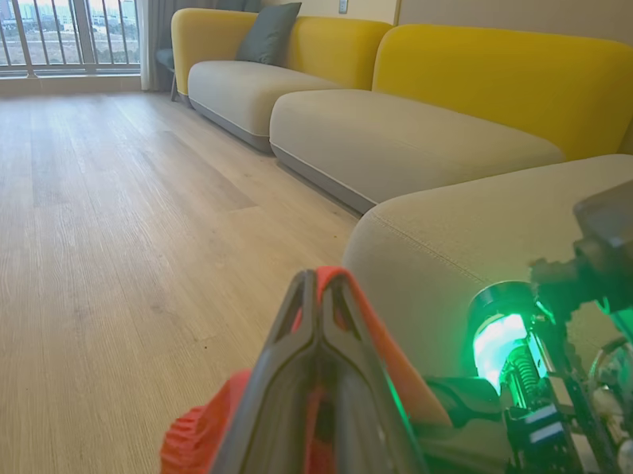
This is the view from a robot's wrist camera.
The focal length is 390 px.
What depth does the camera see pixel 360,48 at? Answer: approx. 2.11 metres
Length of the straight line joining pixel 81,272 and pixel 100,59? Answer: approx. 3.37 metres
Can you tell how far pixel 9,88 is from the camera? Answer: approx. 3.13 metres
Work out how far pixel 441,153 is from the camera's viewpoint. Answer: approx. 1.11 metres
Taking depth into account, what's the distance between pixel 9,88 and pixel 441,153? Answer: approx. 3.62 metres
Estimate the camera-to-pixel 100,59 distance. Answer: approx. 3.61 metres
